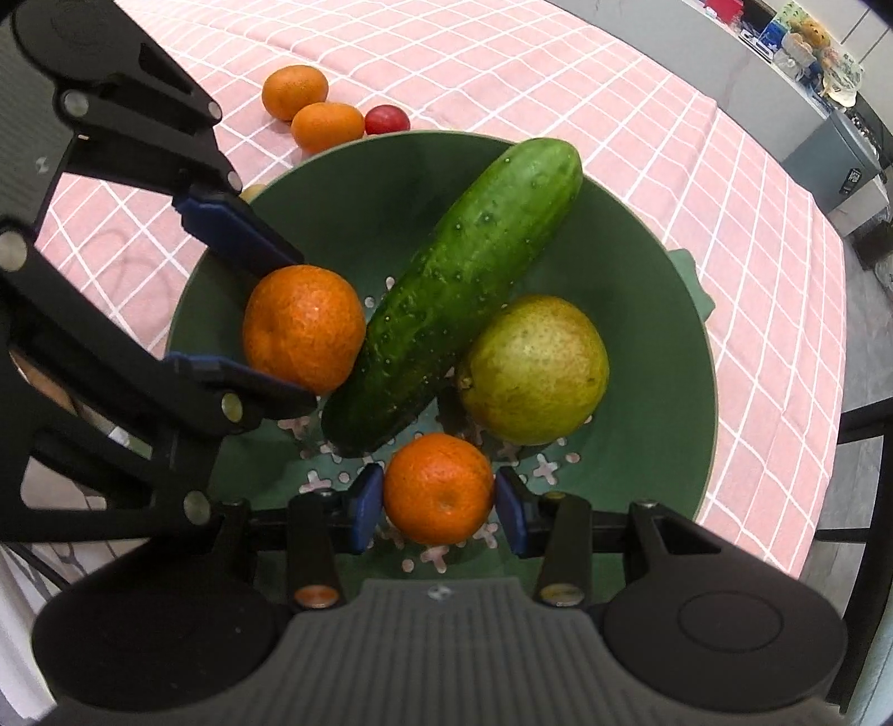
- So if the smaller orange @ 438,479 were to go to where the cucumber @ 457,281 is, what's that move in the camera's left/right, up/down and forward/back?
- Right by 6 mm, up by 65 mm, forward by 2 mm
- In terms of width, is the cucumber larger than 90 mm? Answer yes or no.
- No
